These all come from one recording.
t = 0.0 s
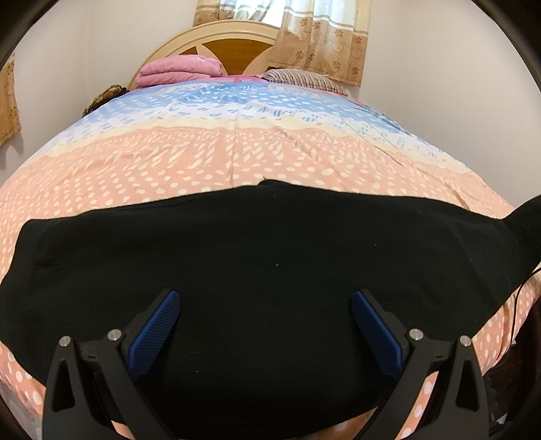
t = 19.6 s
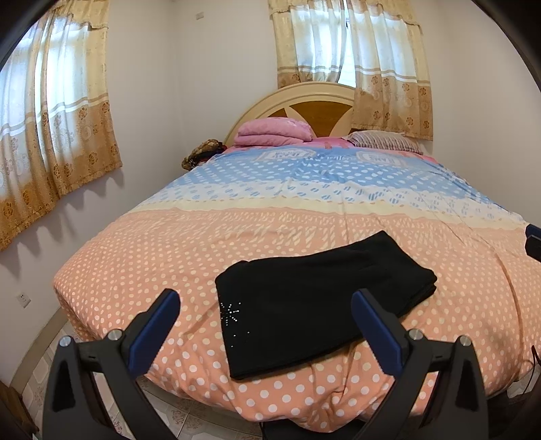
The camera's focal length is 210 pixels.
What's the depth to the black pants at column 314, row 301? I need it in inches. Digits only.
8.7
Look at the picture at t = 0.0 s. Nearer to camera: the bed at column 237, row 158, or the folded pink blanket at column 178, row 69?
bed
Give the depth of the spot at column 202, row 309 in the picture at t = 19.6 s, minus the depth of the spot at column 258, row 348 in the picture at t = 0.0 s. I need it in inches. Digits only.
5.7
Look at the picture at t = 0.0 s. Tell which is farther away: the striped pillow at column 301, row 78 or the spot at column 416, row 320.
striped pillow at column 301, row 78
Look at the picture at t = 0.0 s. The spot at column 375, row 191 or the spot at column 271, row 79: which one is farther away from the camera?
spot at column 271, row 79
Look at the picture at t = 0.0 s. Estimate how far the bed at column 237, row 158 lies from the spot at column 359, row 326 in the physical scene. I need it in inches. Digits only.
8.7
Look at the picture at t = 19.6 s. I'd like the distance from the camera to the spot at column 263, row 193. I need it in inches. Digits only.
22.8
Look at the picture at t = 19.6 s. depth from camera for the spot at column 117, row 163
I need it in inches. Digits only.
48.7
